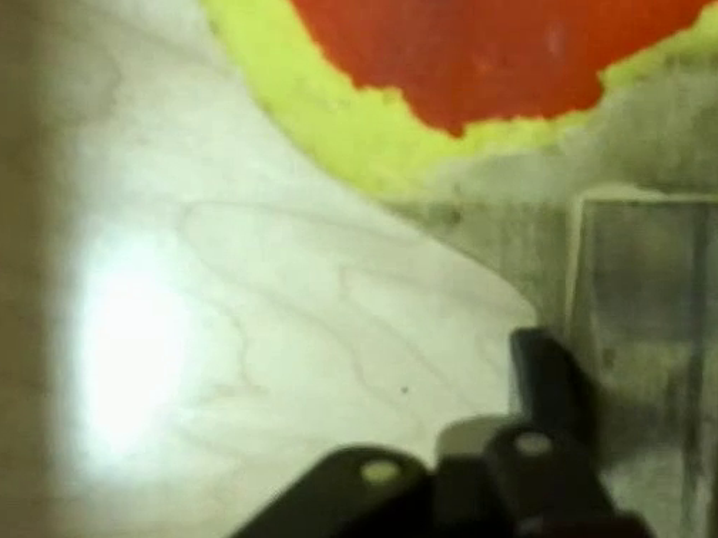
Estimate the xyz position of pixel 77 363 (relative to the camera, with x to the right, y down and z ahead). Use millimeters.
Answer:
(-48, 16, 185)

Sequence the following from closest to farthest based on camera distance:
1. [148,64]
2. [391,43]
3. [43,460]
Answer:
[391,43] < [148,64] < [43,460]

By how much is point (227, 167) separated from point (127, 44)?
2.3 cm

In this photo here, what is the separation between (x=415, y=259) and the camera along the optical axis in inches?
6.52

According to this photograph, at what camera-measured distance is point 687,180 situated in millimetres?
136

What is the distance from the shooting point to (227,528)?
192mm

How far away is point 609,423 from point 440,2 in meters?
0.063

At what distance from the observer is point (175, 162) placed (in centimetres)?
16.8

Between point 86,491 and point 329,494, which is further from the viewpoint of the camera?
point 86,491

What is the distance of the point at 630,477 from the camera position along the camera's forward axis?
0.149m

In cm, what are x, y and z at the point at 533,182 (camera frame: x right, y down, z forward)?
(2.4, -1.2, 14.2)

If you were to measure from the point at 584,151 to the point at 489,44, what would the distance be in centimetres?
1.9

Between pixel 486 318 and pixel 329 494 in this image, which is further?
pixel 486 318

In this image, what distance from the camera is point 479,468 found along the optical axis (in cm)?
12.8

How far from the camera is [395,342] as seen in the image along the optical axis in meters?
0.172

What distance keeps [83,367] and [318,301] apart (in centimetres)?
4.4

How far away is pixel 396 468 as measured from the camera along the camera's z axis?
12.0 cm

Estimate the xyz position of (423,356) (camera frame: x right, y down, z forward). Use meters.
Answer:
(0.011, 0.014, 0.171)

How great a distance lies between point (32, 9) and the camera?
0.164 meters

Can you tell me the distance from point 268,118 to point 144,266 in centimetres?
4.1

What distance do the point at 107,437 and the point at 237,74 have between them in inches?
2.78

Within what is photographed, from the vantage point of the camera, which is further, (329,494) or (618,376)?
(618,376)

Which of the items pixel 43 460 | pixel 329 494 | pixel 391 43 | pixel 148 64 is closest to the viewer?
pixel 329 494
